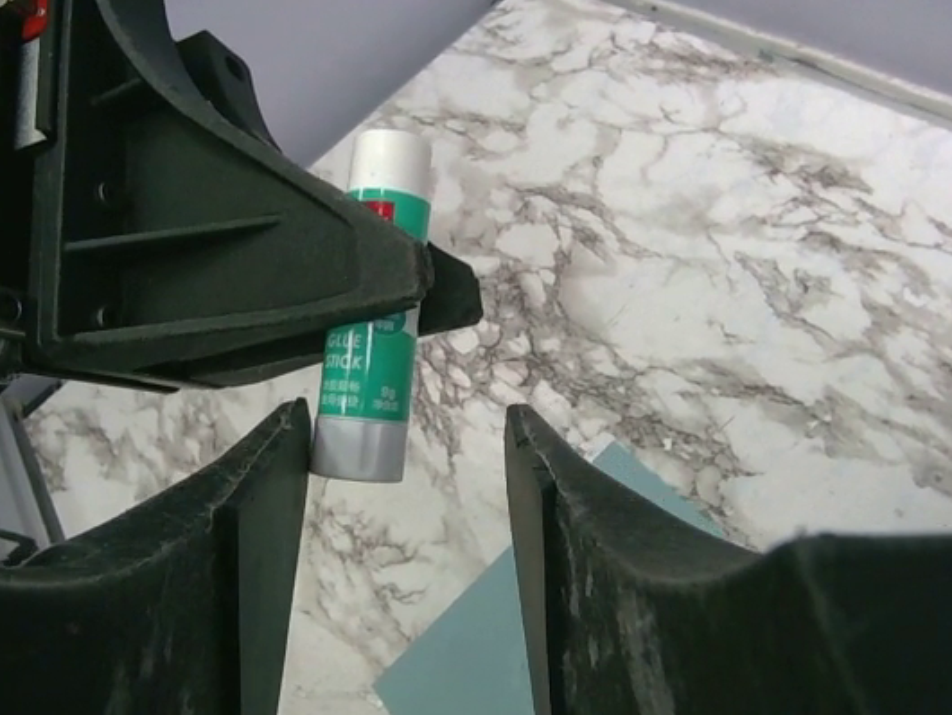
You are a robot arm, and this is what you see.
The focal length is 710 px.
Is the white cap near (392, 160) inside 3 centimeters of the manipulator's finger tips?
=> No.
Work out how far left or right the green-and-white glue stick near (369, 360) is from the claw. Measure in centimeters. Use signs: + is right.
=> -0.8
